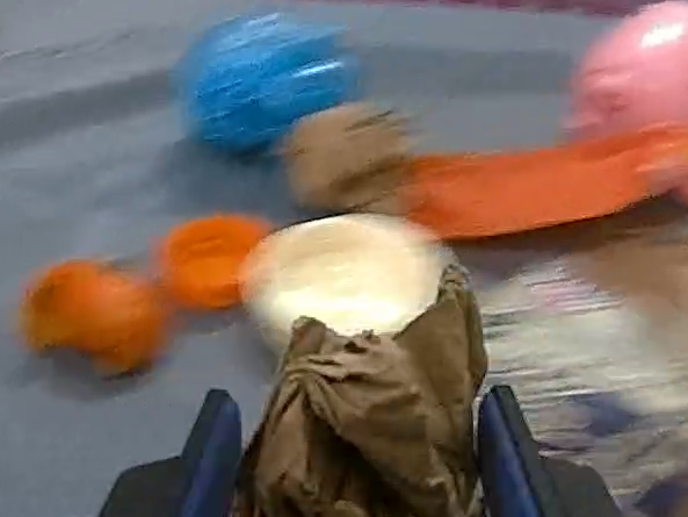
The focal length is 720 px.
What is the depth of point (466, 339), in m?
0.119
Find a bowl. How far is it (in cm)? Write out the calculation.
Location: (342, 275)
Endpoints: (242, 291), (449, 264)
Size in pixels = √((449 − 242)² + (291 − 264)²) = 209 px
Actual size ≈ 7.0 cm
Depth = focal length × actual size ÷ size in pixels = 720 × 7.0 ÷ 209 = 24.1 cm
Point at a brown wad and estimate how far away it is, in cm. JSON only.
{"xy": [371, 456], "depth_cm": 10.6}
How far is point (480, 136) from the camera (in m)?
0.334
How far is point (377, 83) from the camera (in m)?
0.369
